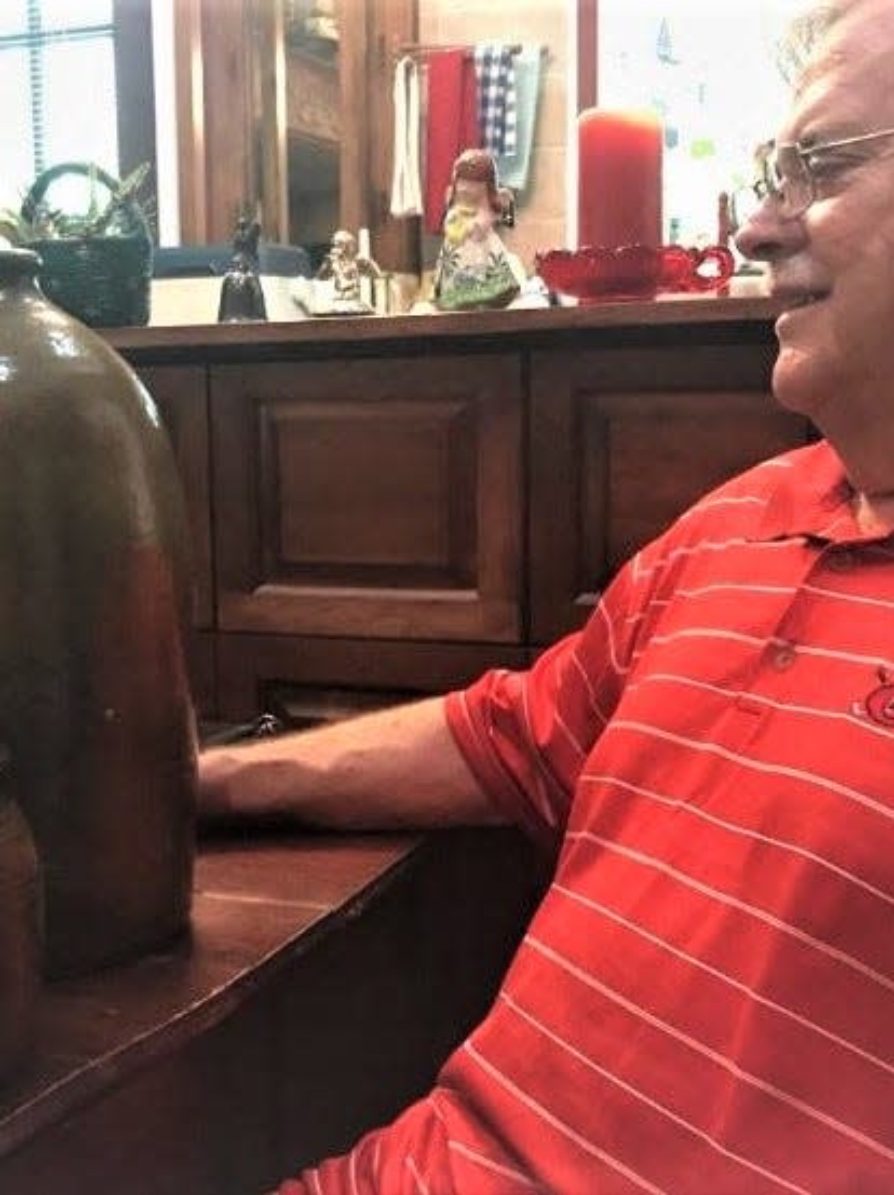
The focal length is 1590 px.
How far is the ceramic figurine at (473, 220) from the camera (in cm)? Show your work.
Edge pixels: (479, 148), (478, 309)
Physical span ≈ 16.9 cm
Apparent span = sqrt((479 - 478)^2 + (309 - 148)^2) = 161 px
Distance from the camera = focal length * physical span / apparent span = 1590 * 16.9 / 161 = 166.9 cm
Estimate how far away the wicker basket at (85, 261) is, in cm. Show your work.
Edge pixels: (88, 162), (88, 326)
Physical span ≈ 16.9 cm
Apparent span = 326 - 162 = 164 px
Distance from the camera = focal length * physical span / apparent span = 1590 * 16.9 / 164 = 163.8 cm
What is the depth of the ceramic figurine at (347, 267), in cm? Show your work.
Edge pixels: (347, 229), (347, 314)
Physical span ≈ 11.1 cm
Apparent span = 314 - 229 = 85 px
Distance from the camera = focal length * physical span / apparent span = 1590 * 11.1 / 85 = 207.6 cm
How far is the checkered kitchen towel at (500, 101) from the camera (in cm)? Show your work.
Edge pixels: (497, 44), (497, 157)
Physical span ≈ 21.5 cm
Apparent span = 157 - 44 = 113 px
Distance from the camera = focal length * physical span / apparent span = 1590 * 21.5 / 113 = 302.5 cm
